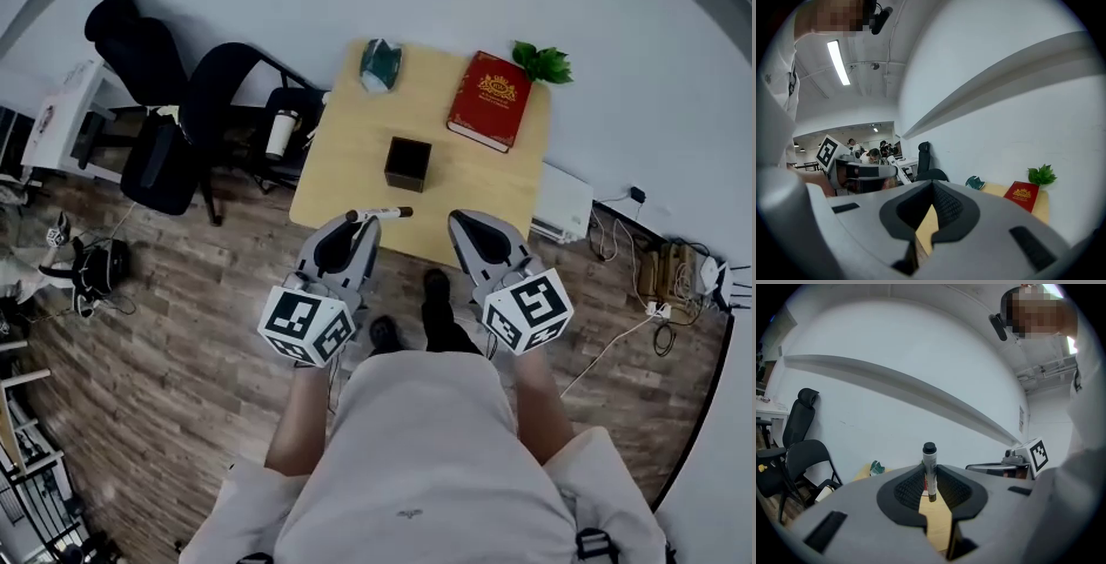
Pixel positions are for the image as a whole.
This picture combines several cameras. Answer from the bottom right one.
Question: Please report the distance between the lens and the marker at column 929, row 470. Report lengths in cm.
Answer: ~10.4 centimeters

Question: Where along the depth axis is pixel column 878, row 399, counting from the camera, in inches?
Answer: ~24.2 inches

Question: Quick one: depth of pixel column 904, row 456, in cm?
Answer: ~67.7 centimeters

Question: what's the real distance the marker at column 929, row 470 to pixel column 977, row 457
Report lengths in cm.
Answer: ~113.4 centimeters

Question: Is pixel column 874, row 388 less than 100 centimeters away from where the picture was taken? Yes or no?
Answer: yes

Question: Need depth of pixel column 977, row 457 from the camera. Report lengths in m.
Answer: ~0.974 meters

